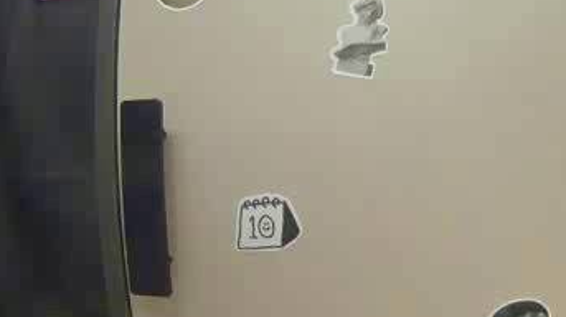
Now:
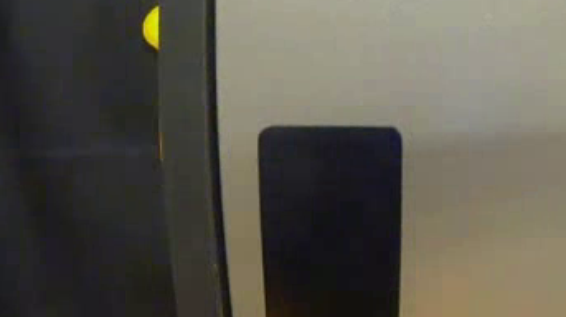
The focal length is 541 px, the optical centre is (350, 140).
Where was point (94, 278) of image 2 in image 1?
[60, 273]
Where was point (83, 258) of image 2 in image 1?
[51, 258]
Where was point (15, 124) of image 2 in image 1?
[3, 154]
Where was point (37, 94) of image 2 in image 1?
[21, 132]
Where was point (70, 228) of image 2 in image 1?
[42, 234]
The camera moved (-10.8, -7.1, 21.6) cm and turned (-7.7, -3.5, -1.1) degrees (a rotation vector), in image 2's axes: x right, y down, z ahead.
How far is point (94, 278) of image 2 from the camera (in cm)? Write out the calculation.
In image 1: (60, 273)
Lens distortion: too large to triangulate
Estimated depth ≈ 64.7 cm
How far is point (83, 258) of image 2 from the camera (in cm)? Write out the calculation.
In image 1: (51, 258)
Lens distortion: too large to triangulate
Estimated depth ≈ 64.8 cm
